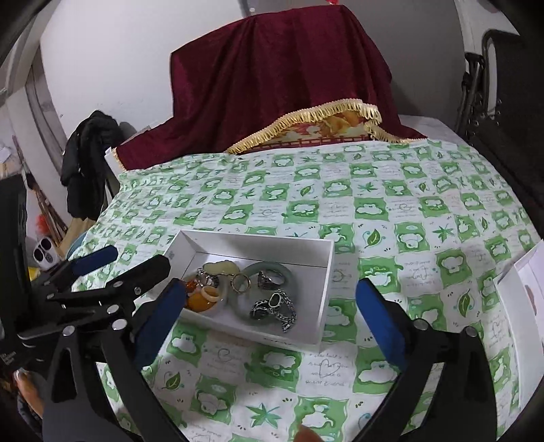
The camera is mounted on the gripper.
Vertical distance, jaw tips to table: 7.4 centimeters
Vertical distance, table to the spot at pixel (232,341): 0.0 centimeters
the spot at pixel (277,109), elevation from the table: 8.5 centimeters
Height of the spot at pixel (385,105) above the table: 7.9 centimeters
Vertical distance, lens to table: 18.8 centimeters
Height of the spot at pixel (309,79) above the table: 13.8 centimeters
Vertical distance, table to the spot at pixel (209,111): 11.9 centimeters
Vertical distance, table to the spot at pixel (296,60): 18.0 centimeters
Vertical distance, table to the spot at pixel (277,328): 0.0 centimeters
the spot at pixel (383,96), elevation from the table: 9.7 centimeters
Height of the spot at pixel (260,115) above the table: 7.7 centimeters
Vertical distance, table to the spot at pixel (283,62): 17.9 centimeters
